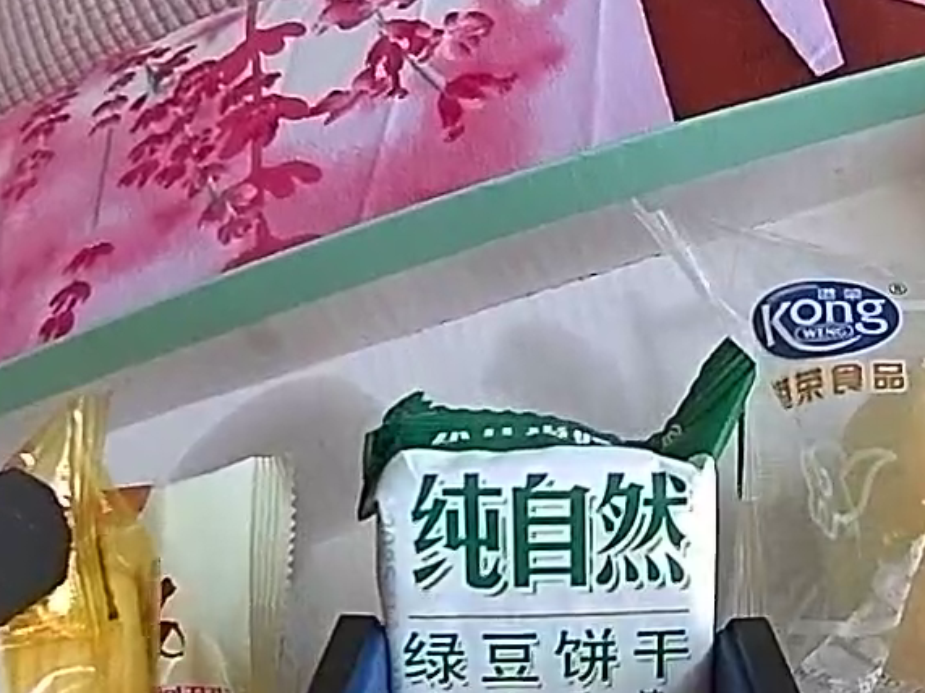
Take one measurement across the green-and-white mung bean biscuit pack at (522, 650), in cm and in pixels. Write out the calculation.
True size ≈ 3.8 cm
Opposite edges: (393, 663), (712, 632)
Apparent size = √((712 - 393)² + (663 - 632)²) = 321 px
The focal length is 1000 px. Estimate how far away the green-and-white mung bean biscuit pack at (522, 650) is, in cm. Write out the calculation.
Depth = focal length × true size / apparent size = 1000 × 3.8 / 321 = 11.8 cm
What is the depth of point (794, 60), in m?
0.228
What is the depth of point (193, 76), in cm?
28.4
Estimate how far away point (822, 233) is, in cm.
19.7
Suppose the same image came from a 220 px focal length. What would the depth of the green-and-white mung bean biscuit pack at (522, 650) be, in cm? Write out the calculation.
Depth = focal length × true size / apparent size = 220 × 3.8 / 321 = 2.6 cm
